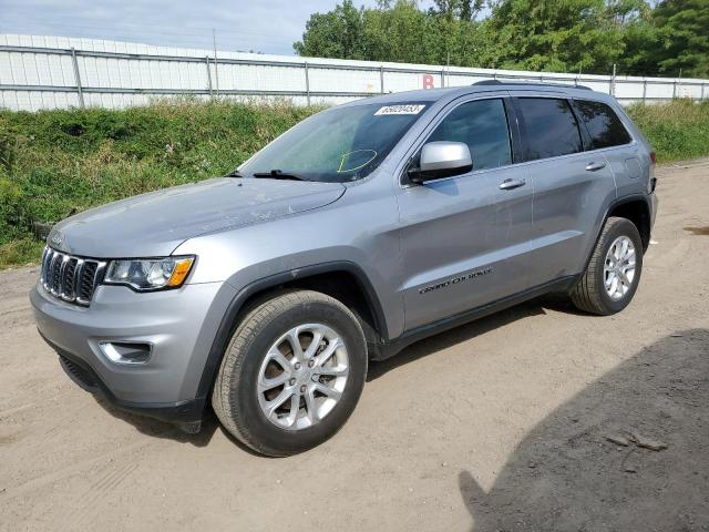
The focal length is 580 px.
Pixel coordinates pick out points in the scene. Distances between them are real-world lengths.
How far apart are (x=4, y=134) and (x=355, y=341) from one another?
10823mm

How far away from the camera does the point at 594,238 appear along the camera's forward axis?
4.43m

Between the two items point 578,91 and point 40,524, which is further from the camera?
point 578,91

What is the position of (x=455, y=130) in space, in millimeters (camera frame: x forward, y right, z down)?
(3619, 629, -842)

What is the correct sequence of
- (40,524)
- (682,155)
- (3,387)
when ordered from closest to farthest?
(40,524) < (3,387) < (682,155)

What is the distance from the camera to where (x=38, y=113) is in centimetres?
1279

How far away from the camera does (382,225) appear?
3088mm

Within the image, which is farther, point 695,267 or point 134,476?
point 695,267

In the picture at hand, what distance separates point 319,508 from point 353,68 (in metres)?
19.0

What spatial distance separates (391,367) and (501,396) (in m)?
0.78

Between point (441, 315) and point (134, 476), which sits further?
point (441, 315)

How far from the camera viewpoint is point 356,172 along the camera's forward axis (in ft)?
10.7

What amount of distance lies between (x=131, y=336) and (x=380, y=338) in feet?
4.35

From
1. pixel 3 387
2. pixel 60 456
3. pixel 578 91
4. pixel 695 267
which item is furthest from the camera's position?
pixel 695 267

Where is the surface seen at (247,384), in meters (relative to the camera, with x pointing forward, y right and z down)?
(2.66, -0.49, 0.54)

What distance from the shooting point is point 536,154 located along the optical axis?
13.2 ft

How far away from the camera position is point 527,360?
3.94 meters

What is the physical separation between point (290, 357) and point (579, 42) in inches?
1671

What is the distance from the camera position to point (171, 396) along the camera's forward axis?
8.42ft

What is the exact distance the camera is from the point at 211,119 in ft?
47.7

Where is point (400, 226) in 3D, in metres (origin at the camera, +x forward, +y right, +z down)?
(3.16, 0.25, -0.21)

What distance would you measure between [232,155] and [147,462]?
1076 centimetres

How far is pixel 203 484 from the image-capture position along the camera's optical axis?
2732 millimetres
